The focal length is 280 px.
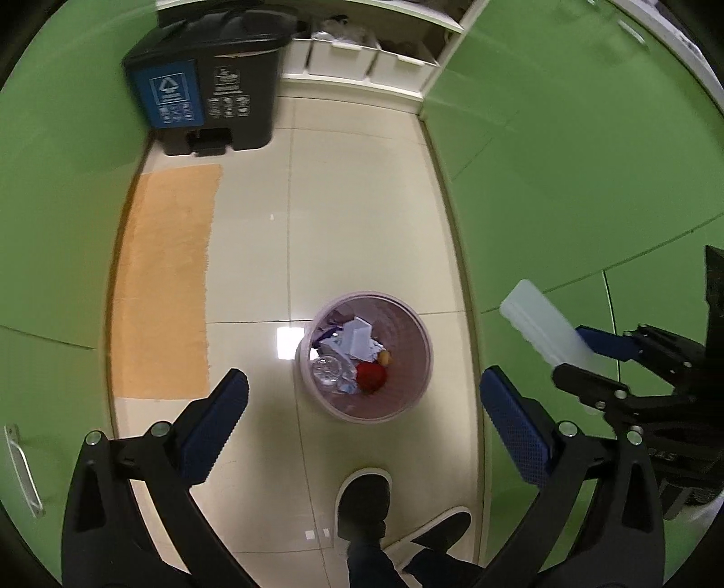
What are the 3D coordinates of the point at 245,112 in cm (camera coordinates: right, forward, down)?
(-29.3, 55.2, -45.5)

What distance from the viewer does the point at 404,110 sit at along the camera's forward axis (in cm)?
88.6

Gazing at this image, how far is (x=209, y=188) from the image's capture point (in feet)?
2.041

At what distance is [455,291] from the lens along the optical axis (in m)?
0.737

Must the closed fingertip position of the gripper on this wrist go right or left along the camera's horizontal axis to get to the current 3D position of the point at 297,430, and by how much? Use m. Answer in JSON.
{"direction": "left", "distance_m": 0.140}

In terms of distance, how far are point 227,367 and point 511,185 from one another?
2.437ft

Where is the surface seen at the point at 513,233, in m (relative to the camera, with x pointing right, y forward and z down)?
(0.334, 0.537, -0.131)

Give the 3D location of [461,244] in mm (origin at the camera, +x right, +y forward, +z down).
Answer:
(279, 735, -135)

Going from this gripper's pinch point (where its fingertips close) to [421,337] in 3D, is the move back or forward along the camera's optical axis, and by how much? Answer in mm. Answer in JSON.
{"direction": "forward", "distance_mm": 321}

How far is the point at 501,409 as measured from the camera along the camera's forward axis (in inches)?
3.49

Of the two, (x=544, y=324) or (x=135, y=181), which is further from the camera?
(x=135, y=181)

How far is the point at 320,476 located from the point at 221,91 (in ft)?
2.999

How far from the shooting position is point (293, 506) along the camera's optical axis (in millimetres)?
486

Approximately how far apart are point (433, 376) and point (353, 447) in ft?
0.856

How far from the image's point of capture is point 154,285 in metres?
0.527

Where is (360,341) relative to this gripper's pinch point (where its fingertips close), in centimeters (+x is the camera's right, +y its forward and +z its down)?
(-0.2, 43.3, 6.5)

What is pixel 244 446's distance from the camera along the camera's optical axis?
1.642ft

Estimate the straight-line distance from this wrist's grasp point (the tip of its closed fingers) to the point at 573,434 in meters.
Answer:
0.098

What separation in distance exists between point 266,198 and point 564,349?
69.5cm

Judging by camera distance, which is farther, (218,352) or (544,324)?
(218,352)

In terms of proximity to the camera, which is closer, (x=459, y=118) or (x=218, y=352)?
(x=218, y=352)

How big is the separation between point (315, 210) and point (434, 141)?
1.579 ft

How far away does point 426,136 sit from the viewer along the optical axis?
88.0 cm

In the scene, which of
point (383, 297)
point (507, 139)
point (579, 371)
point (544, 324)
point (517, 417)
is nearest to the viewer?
point (517, 417)

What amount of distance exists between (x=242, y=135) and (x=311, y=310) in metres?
0.522

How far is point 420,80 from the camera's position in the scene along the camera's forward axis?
2.499 feet

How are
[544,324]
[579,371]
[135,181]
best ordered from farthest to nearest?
[135,181], [544,324], [579,371]
